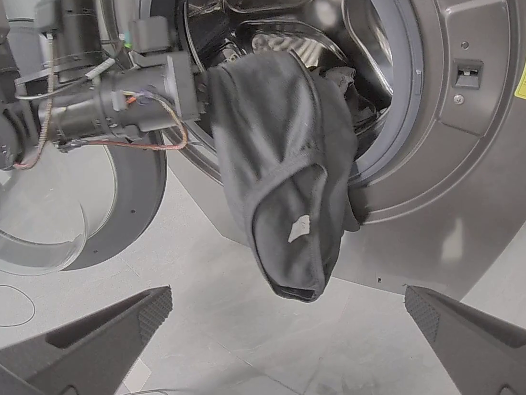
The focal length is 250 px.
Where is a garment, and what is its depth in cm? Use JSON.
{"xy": [282, 152], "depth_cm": 22.3}
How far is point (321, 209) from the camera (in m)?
0.250
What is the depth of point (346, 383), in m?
0.358
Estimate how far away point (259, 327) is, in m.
0.484
